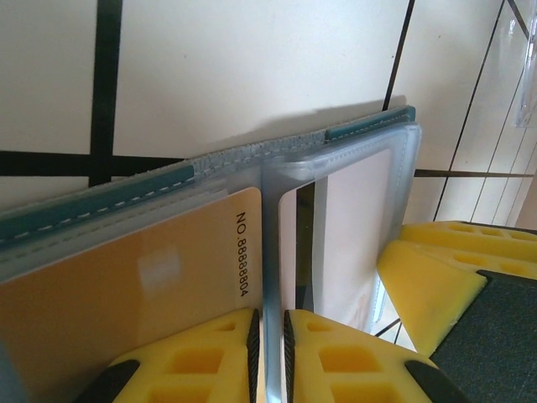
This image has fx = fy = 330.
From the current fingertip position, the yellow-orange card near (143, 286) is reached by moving 25 mm left, 29 mm up and 19 mm back.
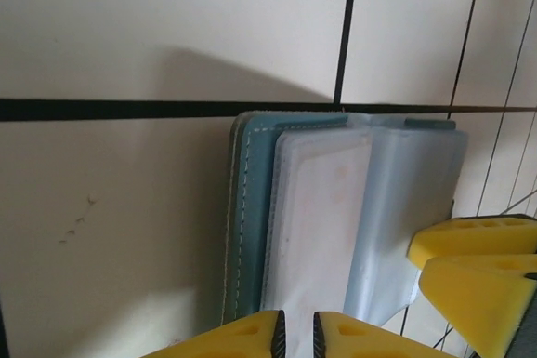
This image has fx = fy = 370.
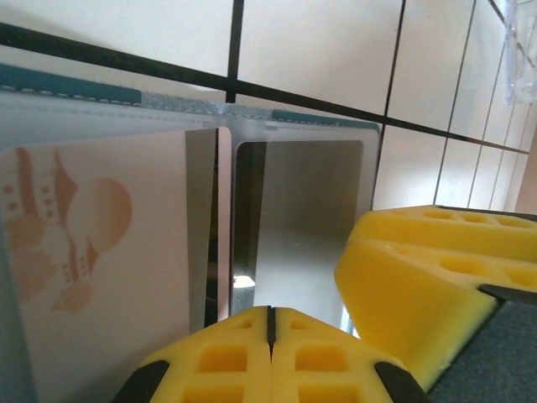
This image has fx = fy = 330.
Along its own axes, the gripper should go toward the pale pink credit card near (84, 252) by 39 mm left and 33 mm up.
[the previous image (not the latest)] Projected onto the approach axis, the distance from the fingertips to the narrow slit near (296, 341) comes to 13 mm.
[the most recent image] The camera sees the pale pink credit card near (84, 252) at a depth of 68 mm.
